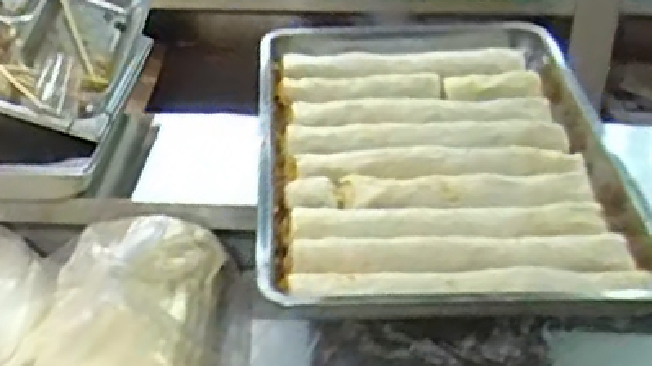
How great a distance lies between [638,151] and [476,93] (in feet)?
0.692

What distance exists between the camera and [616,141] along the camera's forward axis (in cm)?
115.0

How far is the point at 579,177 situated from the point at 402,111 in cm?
23.2

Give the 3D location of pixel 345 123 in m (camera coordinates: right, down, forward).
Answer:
(0.024, -0.073, 1.162)

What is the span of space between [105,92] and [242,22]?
1.552 meters

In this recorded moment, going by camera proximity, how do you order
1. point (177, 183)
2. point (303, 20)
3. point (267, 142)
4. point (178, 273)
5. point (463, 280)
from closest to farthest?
point (463, 280)
point (178, 273)
point (267, 142)
point (177, 183)
point (303, 20)

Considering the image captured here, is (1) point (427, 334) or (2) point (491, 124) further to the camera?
(2) point (491, 124)

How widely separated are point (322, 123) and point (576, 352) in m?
0.394

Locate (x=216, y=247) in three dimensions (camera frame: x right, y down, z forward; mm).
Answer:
(-126, 74, 1083)

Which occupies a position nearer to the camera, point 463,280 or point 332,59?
point 463,280

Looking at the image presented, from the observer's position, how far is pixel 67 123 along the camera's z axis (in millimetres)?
1033

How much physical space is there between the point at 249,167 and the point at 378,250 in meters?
0.397

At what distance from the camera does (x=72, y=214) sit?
1099mm

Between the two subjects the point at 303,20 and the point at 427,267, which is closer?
the point at 427,267

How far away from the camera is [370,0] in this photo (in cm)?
259.5

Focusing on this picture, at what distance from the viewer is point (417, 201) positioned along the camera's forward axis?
1.035 meters

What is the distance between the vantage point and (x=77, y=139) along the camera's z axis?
1.039 meters

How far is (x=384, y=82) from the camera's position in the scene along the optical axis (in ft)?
4.116

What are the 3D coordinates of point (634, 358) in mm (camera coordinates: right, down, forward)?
(334, 190, 1045)

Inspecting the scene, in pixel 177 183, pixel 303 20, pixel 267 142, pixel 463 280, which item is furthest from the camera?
pixel 303 20

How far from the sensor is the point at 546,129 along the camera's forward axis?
1.173 metres

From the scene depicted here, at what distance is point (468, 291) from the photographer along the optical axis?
88.4cm

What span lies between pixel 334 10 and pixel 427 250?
71.86 inches
